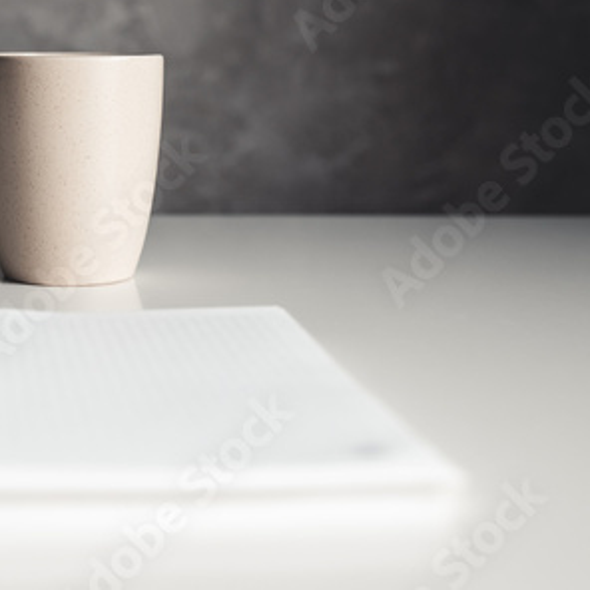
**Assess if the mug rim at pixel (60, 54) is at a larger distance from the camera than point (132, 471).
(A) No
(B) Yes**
B

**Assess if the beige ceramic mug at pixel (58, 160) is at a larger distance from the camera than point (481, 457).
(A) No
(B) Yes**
B

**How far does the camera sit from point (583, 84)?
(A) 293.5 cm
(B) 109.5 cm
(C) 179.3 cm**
B

